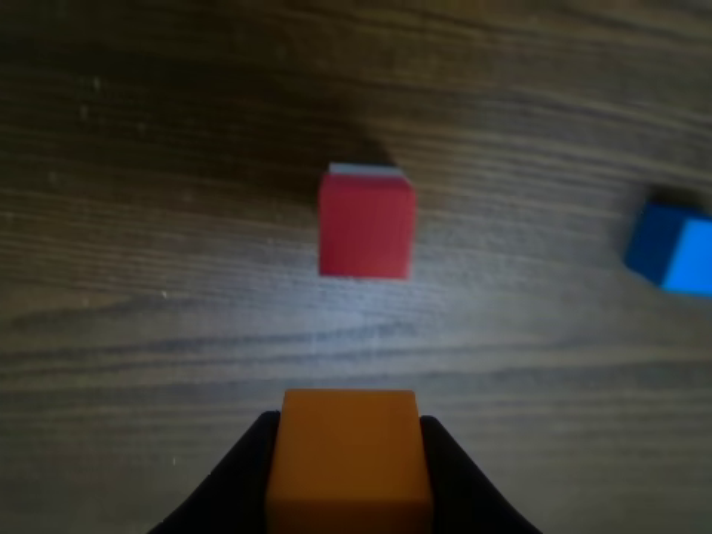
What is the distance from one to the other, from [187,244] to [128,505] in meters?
0.138

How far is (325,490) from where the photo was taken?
0.075 meters

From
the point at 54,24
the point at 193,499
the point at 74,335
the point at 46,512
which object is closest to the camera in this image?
the point at 193,499

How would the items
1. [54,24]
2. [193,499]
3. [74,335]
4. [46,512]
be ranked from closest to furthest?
[193,499] < [54,24] < [74,335] < [46,512]

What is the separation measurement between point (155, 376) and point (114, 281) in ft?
0.148

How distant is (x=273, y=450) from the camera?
0.083 metres

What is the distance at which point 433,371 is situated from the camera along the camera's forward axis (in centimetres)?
20.9

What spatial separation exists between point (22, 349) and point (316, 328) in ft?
0.407

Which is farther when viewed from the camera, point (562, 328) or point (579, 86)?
point (562, 328)

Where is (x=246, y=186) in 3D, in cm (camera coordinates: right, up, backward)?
(-4.1, 3.0, -17.9)

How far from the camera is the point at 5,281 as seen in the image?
0.612 ft

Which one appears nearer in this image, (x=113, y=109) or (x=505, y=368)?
(x=113, y=109)

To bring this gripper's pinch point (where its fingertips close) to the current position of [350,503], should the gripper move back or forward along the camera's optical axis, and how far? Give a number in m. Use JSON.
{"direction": "back", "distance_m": 0.023}

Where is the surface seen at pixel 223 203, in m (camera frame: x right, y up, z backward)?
(-0.050, 0.024, -0.181)

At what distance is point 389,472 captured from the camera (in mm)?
77

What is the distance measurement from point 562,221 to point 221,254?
0.134 meters

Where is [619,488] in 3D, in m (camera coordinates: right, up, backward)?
(0.128, -0.108, -0.235)

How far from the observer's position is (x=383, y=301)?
197 mm

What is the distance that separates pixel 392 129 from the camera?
175 mm

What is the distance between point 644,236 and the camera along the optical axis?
0.604 ft

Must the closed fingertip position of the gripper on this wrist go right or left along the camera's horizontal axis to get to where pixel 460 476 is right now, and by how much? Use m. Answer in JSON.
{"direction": "right", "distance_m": 0.018}

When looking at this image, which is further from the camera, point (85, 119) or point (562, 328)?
point (562, 328)

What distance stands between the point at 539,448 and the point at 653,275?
9.8 cm

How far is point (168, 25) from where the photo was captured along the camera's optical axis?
160 millimetres

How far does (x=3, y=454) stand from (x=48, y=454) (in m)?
0.021

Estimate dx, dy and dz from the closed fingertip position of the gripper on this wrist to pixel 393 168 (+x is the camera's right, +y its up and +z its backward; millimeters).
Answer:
(16, 72, -82)

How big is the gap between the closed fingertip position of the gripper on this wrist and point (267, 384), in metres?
0.118
